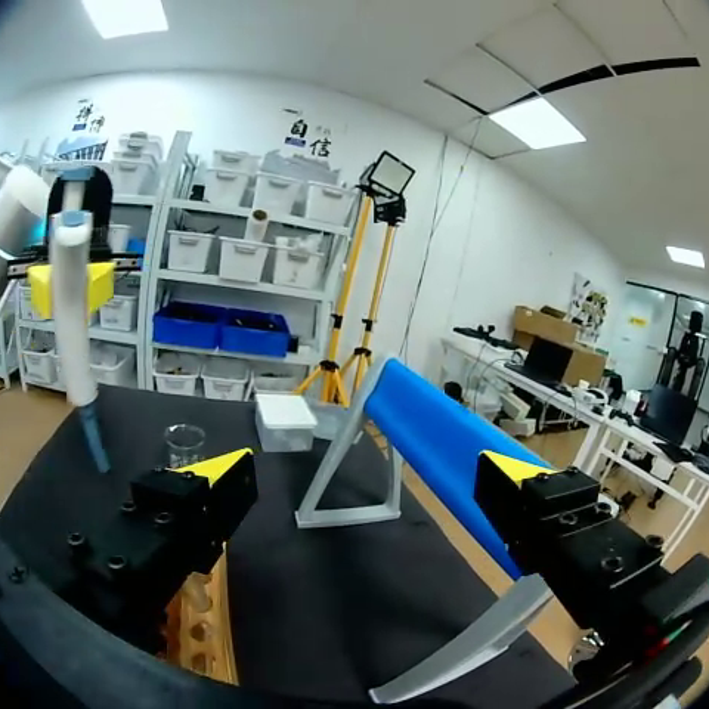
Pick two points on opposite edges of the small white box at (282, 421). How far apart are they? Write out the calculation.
True size: about 11.7 cm
Opposite edges: (255, 422), (316, 420)
Size in pixels = sqrt((316 - 255)^2 + (422 - 420)^2) = 61 px
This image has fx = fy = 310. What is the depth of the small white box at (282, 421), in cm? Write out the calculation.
Depth = focal length * true size / size in pixels = 310 * 11.7 / 61 = 59.5 cm
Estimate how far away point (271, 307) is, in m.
2.280
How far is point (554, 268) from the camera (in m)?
3.306
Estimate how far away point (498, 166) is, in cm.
264.8
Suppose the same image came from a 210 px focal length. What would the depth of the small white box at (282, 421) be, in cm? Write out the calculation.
Depth = focal length * true size / size in pixels = 210 * 11.7 / 61 = 40.3 cm
